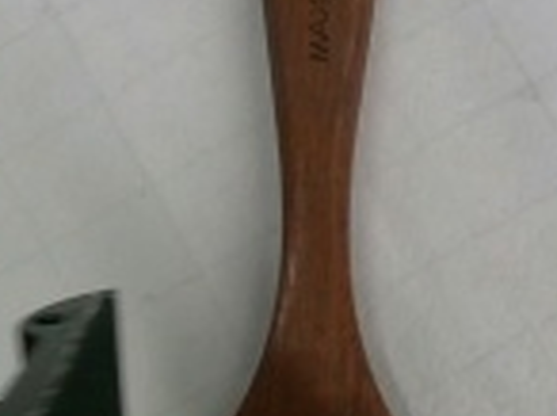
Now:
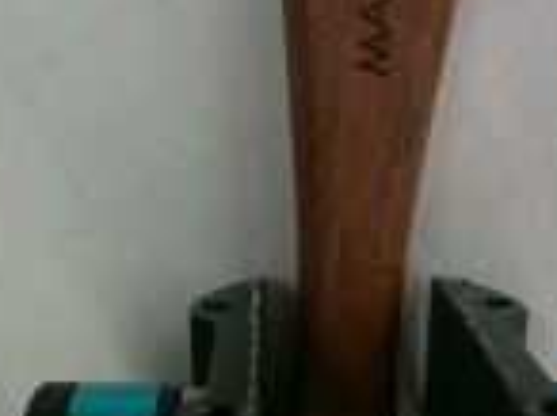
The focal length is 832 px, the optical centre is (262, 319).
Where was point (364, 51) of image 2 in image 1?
[313, 48]
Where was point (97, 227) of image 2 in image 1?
[152, 190]
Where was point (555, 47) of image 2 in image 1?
[443, 62]
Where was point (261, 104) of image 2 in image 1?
[258, 107]
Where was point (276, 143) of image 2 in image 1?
[268, 130]
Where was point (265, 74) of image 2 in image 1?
[260, 88]
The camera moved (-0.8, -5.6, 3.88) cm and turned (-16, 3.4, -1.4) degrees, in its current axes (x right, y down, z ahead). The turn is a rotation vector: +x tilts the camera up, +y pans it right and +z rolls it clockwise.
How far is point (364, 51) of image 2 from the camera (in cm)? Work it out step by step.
Same point in image 1: (313, 48)
Lens distortion: small
With the camera's turn undone = (313, 48) rotated by (16, -3.4, 1.4) degrees = (278, -241)
Shift in y = -241 - 51 = -292 px
Pixels from centre = -241 - 319 = -560 px
Depth = (focal length × move down - pixels from centre × move ahead) / shift = (832 × (-5.6) - (-560) × 3.88) / (-292) = (-4659.2 - (-2172.8)) / (-292) = -2486.4 / (-292) = 8.5 cm
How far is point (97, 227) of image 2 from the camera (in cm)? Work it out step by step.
Same point in image 1: (152, 190)
Lens distortion: small
With the camera's turn undone = (152, 190) rotated by (16, -3.4, 1.4) degrees = (95, -72)
Shift in y = -72 - 227 = -299 px
Pixels from centre = -72 - 319 = -391 px
Depth = (focal length × move down - pixels from centre × move ahead) / shift = (832 × (-5.6) - (-391) × 3.88) / (-299) = (-4659.2 - (-1517.08)) / (-299) = -3142.12 / (-299) = 10.5 cm
